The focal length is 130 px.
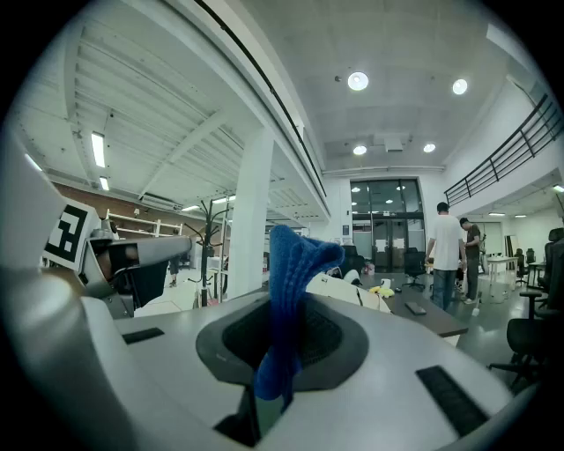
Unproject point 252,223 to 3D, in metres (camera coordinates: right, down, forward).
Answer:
(-0.279, -0.030, 1.115)

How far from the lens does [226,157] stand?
2.173 m

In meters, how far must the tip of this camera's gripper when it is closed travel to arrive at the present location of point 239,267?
1.096

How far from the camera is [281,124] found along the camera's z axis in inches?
59.86

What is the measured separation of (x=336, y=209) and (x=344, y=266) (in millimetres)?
4816

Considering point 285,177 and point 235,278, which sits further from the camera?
point 285,177

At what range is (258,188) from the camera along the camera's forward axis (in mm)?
1193

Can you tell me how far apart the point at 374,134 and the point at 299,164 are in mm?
4818

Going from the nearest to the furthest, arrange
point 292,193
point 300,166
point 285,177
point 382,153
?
point 300,166, point 285,177, point 292,193, point 382,153

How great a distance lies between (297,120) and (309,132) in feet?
2.088

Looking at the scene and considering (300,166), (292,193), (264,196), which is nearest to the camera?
(264,196)

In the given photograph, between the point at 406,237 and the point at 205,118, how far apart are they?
24.456ft

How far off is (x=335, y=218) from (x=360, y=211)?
129.8 centimetres

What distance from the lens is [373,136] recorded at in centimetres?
433.4

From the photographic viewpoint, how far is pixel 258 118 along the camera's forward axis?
1.158 meters

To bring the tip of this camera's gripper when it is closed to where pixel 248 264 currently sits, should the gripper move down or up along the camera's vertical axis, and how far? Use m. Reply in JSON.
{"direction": "down", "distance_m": 0.261}

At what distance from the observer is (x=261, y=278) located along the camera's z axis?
1.207 m

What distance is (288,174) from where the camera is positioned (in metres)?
2.334

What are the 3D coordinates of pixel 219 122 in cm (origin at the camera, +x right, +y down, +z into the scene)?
(-75.1, -120.1, 120.8)

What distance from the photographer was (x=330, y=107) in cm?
362.1

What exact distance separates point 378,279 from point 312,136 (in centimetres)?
567.7

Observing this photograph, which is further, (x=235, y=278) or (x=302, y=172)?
(x=302, y=172)

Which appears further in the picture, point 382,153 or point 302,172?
point 382,153

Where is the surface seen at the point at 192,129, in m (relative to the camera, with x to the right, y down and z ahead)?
(-1.333, -1.399, 1.428)

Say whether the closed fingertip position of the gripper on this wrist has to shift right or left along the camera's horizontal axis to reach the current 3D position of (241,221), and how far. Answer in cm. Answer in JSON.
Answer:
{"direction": "left", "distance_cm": 37.8}

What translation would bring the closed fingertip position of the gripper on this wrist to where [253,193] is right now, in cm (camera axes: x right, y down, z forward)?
(-27.6, -35.3, 104.2)

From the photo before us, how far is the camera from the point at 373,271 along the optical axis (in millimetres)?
4819
